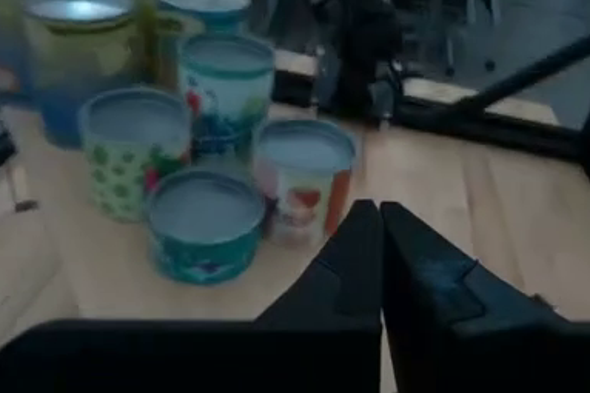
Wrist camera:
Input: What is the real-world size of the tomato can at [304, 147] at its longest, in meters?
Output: 0.079m
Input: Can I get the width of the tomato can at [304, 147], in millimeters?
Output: 54mm
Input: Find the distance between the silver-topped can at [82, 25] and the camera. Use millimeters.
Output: 295mm
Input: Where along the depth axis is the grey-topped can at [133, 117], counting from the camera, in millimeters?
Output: 299mm
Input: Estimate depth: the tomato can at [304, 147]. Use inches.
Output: 12.1in
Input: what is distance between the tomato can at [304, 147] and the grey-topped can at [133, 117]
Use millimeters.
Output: 104mm
